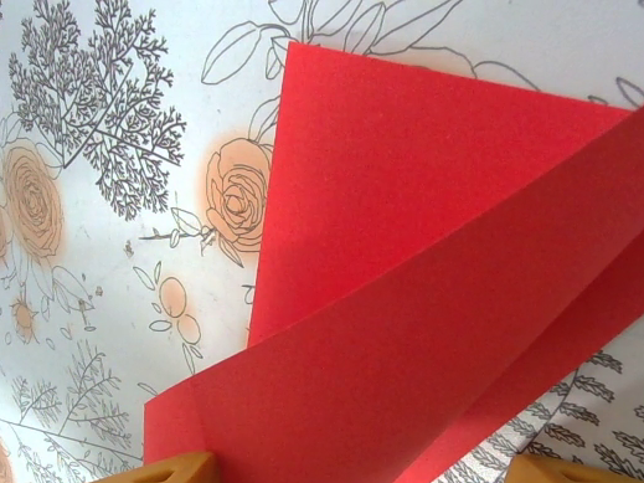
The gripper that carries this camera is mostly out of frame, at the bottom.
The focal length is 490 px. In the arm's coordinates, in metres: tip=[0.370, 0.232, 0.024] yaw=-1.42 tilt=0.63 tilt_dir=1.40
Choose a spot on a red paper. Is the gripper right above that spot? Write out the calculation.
Red paper: pixel (427, 270)
Going straight down, the gripper lands at: (369, 475)
Offset right in the image ≈ 0.010 m
Offset up in the image ≈ 0.041 m
Image right, in the arm's axes = (cos(yaw), sin(yaw)) = (cos(-1.42), sin(-1.42)) = (0.150, -0.989)
Image up, in the arm's axes = (-sin(yaw), cos(yaw)) = (0.989, 0.150)
Move = offset right × image right + offset up × image up = 0.010 × (0.150, -0.989) + 0.041 × (0.989, 0.150) = (0.042, -0.004) m
Target = tip + move = (0.370, 0.232) + (0.042, -0.004) = (0.412, 0.228) m
Length of the move = √(0.042² + (-0.004)²) = 0.042 m
Lined up (within 0.02 m)? 0.042 ≥ 0.02, so no
